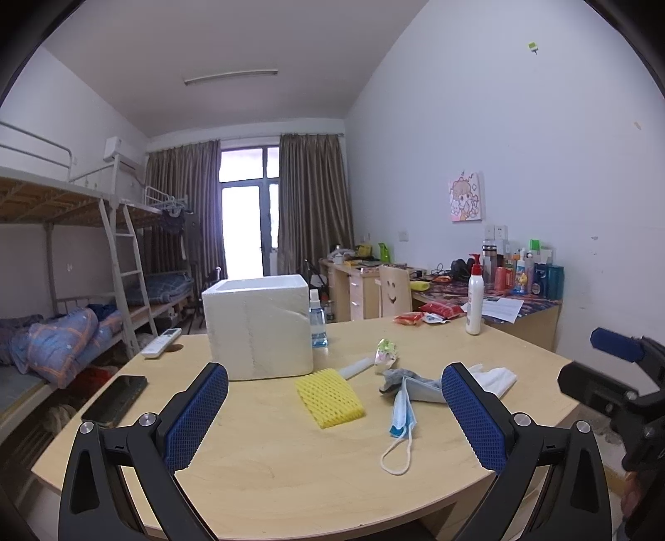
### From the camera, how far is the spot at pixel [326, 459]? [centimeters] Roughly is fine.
The camera is 23 cm from the spot at pixel [326, 459].

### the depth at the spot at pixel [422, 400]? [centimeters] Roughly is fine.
Around 33 cm.

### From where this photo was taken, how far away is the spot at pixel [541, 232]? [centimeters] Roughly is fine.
The camera is 89 cm from the spot at pixel [541, 232].

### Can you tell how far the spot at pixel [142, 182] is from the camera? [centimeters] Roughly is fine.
I'd say 295 cm.

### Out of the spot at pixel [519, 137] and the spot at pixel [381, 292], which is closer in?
The spot at pixel [519, 137].

